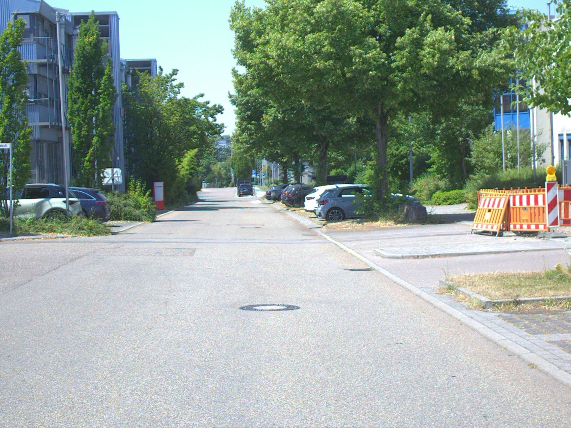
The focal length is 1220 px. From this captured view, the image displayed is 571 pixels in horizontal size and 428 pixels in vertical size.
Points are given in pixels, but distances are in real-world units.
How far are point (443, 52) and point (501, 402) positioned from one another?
29994 mm

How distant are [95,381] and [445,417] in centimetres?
328

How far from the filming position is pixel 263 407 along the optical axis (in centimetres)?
895

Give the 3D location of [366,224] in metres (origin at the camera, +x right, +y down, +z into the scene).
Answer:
(2.73, 0.36, 41.25)

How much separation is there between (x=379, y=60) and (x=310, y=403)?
30.2 meters

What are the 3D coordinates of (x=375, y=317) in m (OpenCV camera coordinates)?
(1.10, 1.26, 14.95)

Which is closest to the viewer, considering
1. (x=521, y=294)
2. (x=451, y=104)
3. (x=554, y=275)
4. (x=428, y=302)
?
(x=521, y=294)

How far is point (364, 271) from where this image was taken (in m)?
23.3

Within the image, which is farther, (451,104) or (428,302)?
(451,104)

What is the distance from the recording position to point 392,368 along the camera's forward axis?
10816mm

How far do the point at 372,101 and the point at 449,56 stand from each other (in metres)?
4.59

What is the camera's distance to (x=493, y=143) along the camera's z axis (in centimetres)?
5065

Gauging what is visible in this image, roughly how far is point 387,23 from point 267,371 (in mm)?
30112

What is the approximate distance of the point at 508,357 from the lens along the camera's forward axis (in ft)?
37.1

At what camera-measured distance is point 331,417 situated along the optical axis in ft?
28.1

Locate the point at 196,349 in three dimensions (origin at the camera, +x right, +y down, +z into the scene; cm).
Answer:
(-89, 135, 1223)

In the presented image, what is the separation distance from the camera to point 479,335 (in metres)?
12.9

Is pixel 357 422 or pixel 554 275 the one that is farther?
pixel 554 275

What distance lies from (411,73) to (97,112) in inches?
714

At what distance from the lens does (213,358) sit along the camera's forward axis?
1157cm

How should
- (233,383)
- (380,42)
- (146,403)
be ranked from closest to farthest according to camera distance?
(146,403), (233,383), (380,42)

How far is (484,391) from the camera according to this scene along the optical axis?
9449 mm

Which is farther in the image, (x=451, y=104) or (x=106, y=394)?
(x=451, y=104)
